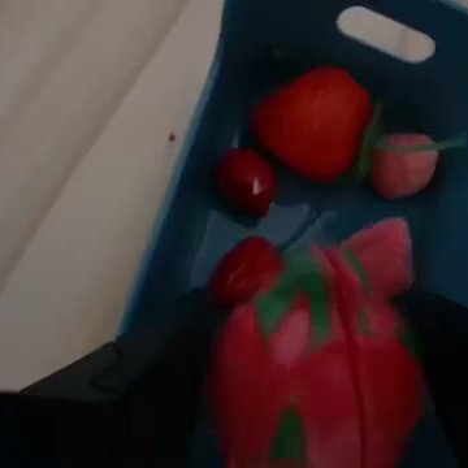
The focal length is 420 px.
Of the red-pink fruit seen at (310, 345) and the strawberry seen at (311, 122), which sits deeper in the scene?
I'd go with the strawberry.
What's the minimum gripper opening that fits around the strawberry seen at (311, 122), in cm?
I'd estimate 3.5 cm.
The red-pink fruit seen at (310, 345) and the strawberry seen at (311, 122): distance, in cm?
Straight line: 7.9 cm.
